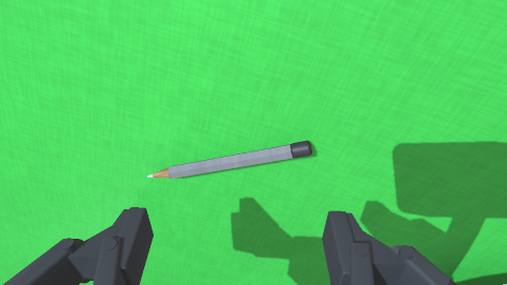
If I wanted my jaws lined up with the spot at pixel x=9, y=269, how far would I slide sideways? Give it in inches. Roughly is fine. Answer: left 9 inches
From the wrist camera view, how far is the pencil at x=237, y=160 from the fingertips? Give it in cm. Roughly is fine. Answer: about 6 centimeters
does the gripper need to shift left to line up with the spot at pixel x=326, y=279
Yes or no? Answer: no
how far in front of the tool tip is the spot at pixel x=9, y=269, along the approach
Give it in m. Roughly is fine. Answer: about 0.09 meters
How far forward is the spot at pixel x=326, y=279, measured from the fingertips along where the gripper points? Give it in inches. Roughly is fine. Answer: about 2 inches
